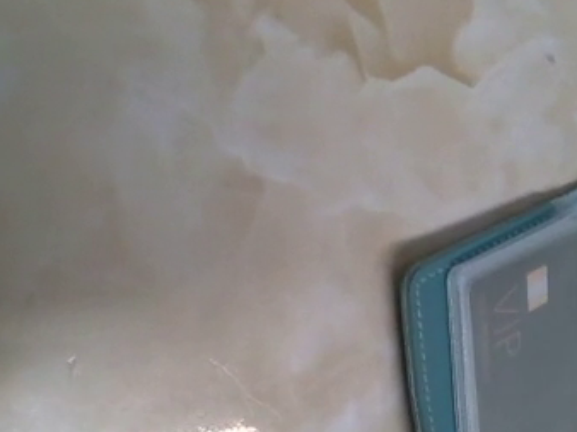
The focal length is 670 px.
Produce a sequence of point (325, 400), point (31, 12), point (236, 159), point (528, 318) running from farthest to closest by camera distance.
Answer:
1. point (528, 318)
2. point (325, 400)
3. point (236, 159)
4. point (31, 12)

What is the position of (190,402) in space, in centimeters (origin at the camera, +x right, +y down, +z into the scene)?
(-2.0, 3.8, 13.4)

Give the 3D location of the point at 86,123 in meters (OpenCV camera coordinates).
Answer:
(-0.035, -0.016, 0.116)

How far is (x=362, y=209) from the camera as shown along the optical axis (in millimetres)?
154

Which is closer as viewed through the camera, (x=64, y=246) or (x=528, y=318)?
(x=64, y=246)

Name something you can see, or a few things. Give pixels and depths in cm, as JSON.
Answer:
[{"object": "dark grey credit card", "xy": [526, 388], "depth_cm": 18.3}]

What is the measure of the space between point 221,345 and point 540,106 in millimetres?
109

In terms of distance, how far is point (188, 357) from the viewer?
0.133 metres

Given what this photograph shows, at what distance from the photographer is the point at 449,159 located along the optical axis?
16.8 cm

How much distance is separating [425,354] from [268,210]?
0.055m

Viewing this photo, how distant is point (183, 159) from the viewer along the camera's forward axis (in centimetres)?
12.7

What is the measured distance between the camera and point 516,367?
0.179 m

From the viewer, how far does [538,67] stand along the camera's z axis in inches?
7.21

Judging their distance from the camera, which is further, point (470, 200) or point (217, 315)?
point (470, 200)

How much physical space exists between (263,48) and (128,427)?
0.257 feet

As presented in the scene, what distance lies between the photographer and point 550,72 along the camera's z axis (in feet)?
0.611

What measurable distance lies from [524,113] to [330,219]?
6.8 cm

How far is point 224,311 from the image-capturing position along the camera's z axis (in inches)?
5.37
